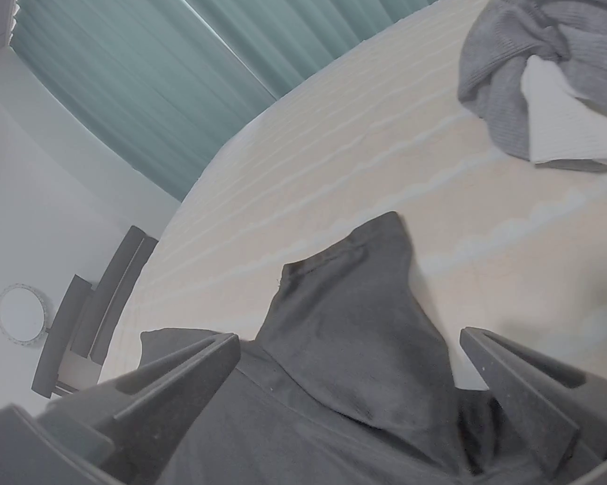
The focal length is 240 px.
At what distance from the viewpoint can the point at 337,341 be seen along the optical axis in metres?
0.171

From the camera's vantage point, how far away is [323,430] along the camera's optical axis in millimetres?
142

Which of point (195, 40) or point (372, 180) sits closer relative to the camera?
point (372, 180)

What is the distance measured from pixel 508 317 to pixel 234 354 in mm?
143

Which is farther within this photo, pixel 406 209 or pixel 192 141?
pixel 192 141

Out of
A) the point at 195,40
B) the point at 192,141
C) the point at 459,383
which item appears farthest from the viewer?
the point at 192,141

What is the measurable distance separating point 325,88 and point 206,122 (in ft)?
4.128

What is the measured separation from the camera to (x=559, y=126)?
0.305ft

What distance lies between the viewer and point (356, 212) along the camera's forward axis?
24.0 centimetres

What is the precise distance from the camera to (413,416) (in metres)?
0.109

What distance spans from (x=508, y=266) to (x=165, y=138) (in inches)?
87.40

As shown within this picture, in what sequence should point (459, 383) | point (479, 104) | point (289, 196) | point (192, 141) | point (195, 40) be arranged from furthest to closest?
point (192, 141), point (195, 40), point (289, 196), point (479, 104), point (459, 383)

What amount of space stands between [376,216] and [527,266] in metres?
0.134

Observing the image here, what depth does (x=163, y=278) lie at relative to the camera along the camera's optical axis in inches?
25.13

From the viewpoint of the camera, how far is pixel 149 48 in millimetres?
1134

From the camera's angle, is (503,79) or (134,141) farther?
(134,141)

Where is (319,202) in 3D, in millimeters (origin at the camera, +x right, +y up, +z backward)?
(19, 49, -298)

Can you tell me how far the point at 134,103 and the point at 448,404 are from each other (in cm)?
225.3

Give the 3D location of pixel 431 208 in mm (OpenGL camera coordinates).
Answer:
(105, 27, -180)

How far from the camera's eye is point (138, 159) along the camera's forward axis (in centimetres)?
198.6

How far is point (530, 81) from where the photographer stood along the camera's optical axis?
0.347 ft

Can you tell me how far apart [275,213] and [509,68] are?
336 mm

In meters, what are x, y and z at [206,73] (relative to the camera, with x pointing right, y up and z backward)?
(-0.632, 1.003, -1.252)
